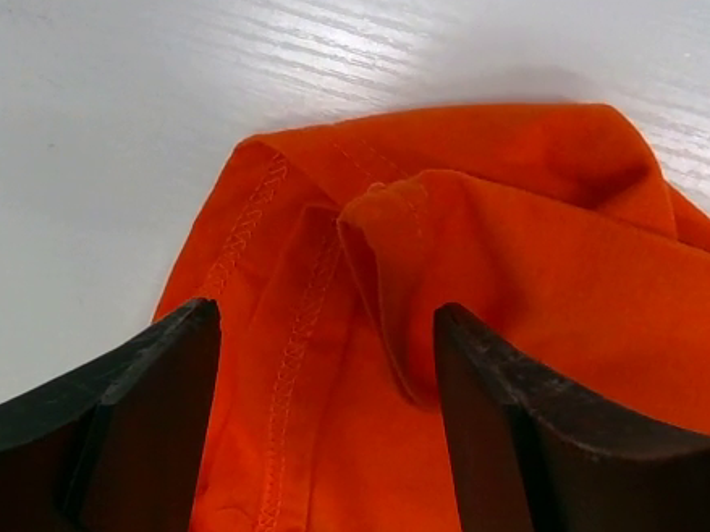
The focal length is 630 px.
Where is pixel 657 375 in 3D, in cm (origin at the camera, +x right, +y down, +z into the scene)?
(8.3, 3.0, 17.4)

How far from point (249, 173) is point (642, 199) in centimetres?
11.1

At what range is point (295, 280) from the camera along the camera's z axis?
0.631 feet

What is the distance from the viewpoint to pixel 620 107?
0.573ft

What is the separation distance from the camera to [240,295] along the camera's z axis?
199 mm

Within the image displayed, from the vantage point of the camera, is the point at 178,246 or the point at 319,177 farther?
the point at 178,246

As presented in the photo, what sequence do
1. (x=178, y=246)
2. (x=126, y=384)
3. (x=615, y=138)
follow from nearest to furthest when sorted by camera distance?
(x=126, y=384), (x=615, y=138), (x=178, y=246)

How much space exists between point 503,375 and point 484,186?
3.06 inches

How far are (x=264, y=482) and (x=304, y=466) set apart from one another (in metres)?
0.016

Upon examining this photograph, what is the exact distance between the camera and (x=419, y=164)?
0.173 metres

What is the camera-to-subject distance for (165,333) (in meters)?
0.120

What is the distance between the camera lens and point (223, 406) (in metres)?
0.210

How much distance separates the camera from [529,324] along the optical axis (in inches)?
6.75

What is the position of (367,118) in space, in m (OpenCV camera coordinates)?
(0.004, -0.042, 0.179)

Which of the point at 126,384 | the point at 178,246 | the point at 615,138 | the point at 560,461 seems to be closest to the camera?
the point at 560,461

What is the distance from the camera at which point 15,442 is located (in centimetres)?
6.9

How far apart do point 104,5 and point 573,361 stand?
17.1 cm

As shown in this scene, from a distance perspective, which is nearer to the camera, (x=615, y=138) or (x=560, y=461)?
(x=560, y=461)

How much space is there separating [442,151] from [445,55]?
0.093ft

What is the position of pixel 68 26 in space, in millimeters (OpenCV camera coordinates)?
(-87, -73, 188)

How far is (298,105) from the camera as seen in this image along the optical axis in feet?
0.608

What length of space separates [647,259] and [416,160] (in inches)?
2.61

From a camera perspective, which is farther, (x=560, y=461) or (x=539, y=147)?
(x=539, y=147)
